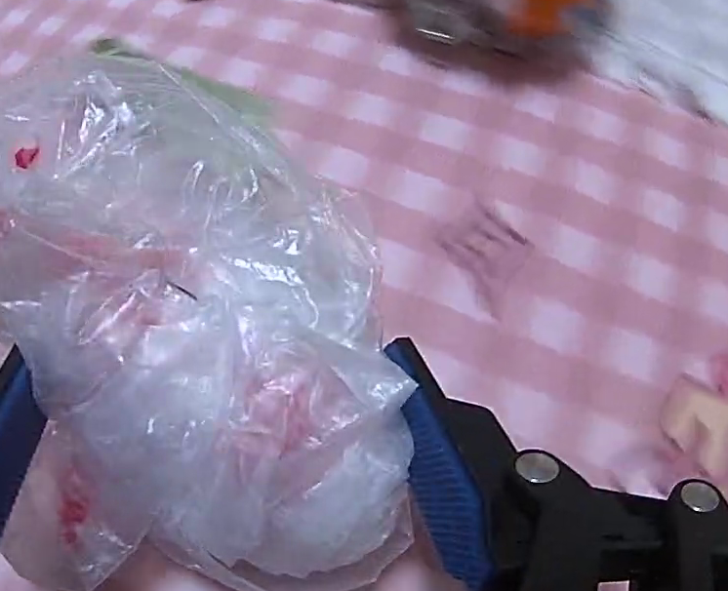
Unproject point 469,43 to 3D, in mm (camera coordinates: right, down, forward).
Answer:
(39, -84, 193)

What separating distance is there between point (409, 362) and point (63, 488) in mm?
74

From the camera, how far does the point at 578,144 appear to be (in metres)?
0.18

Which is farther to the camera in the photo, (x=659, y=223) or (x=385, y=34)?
(x=385, y=34)

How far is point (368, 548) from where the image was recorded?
10.8 cm

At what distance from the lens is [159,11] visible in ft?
0.69

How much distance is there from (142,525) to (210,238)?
0.06 metres

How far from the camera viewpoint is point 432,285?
0.16 m

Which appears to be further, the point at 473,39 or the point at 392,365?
the point at 473,39

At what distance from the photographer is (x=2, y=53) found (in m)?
0.20

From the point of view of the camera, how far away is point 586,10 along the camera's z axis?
7.97 inches

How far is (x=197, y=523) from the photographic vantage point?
99 mm

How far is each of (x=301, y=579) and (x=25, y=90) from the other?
121 millimetres

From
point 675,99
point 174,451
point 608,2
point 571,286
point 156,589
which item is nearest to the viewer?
point 174,451

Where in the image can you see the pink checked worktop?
[653,220]

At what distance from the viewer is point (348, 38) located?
0.655 feet

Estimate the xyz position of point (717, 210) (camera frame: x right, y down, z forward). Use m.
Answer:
(0.115, -0.021, 0.167)

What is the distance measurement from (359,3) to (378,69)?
37 mm
